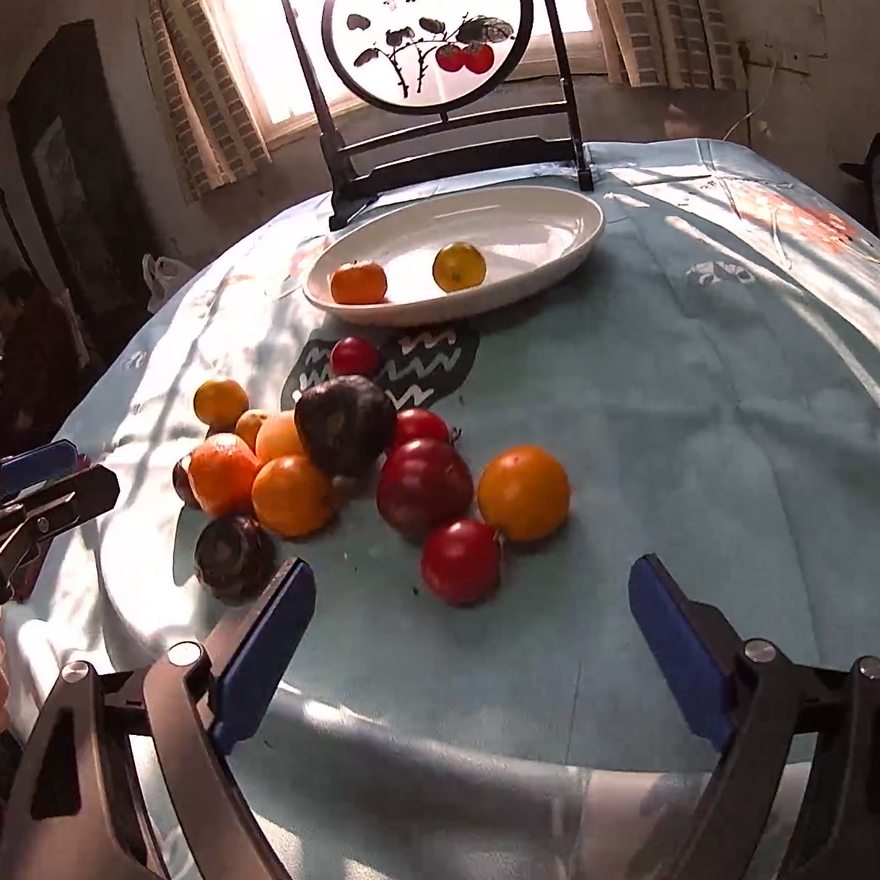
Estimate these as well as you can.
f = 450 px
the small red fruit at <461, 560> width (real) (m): 0.029
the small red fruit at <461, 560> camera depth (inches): 6.0
